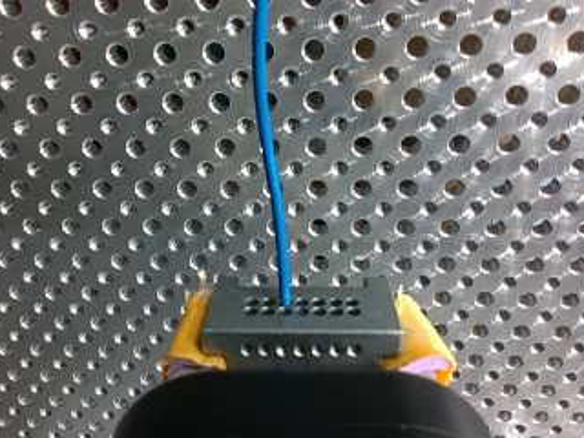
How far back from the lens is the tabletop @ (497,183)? approximately 24 centimeters
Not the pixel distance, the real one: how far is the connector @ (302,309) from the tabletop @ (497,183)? approximately 16 centimeters
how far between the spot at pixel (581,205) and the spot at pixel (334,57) approximately 13 centimeters
